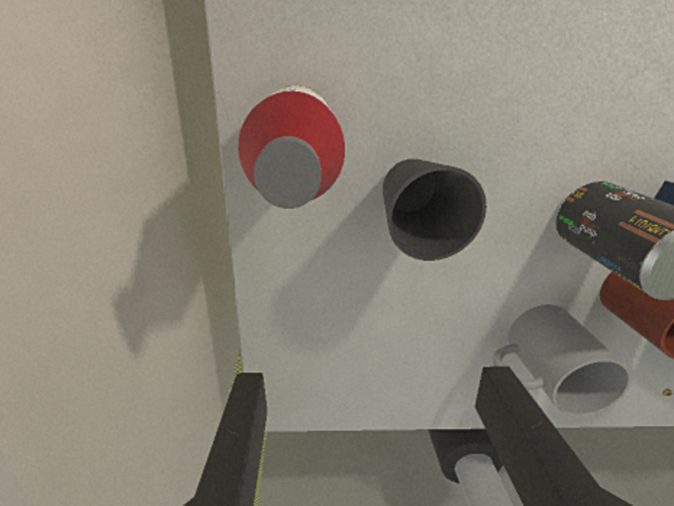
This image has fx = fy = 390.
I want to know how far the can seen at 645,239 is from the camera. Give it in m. The can seen at 645,239 sits about 0.305m away.
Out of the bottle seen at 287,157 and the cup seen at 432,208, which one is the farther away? The cup sits farther back.
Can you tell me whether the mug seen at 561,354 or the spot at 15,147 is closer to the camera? The spot at 15,147, I think.
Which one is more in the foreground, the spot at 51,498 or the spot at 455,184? The spot at 51,498 is closer to the camera.
